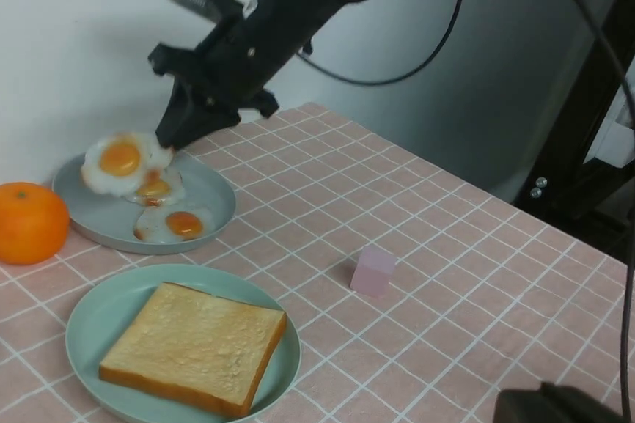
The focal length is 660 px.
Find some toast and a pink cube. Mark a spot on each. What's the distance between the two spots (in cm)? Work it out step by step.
Toast: pixel (191, 352), depth ~ 53.7 cm
Pink cube: pixel (376, 265), depth ~ 69.1 cm
Offset across the image ~ 18.7 cm
Depth offset = 69.1 - 53.7 = 15.4 cm
Total distance = sqrt(offset across the image**2 + depth offset**2) = sqrt(18.7**2 + 15.4**2) = 24.2 cm
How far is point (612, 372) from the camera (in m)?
0.685
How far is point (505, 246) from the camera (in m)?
0.854
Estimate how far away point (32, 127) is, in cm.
66.7
